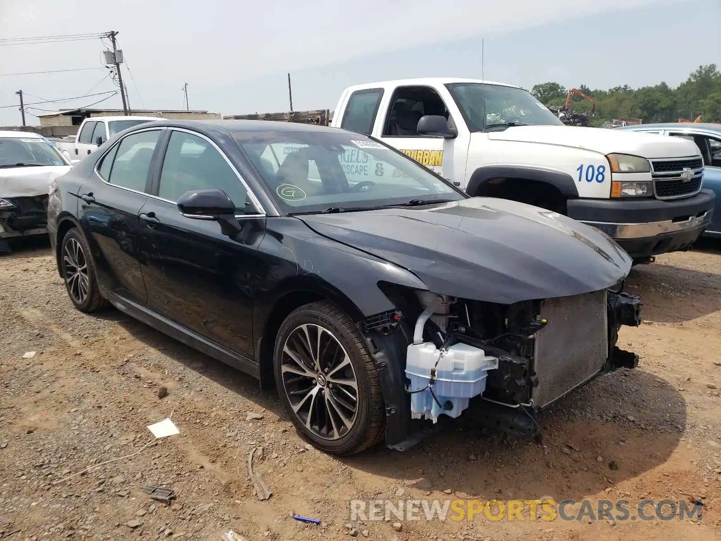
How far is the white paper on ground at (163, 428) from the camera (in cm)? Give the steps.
Edge pixels: (152, 434), (175, 424)
Physical size ≈ 14.0 cm
Size in pixels = √((175 − 152)² + (434 − 424)²) = 25 px
Focal length ≈ 580 px
Distance from the camera = focal length × physical size / size in pixels = 580 × 14.0 / 25 = 324.8 cm
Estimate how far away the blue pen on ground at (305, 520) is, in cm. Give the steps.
Edge pixels: (292, 516), (321, 523)
Physical size ≈ 13.2 cm
Size in pixels = √((321 − 292)² + (523 − 516)²) = 30 px
Distance from the camera = focal length × physical size / size in pixels = 580 × 13.2 / 30 = 255.2 cm
